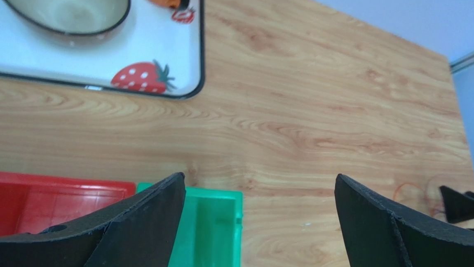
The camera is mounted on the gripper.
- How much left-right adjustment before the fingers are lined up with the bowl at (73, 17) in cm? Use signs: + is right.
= -24.8
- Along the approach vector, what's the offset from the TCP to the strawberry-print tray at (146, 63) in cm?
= 26.4
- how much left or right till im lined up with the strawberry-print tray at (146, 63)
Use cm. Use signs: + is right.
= -17.0
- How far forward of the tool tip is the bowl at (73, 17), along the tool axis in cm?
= 27.0
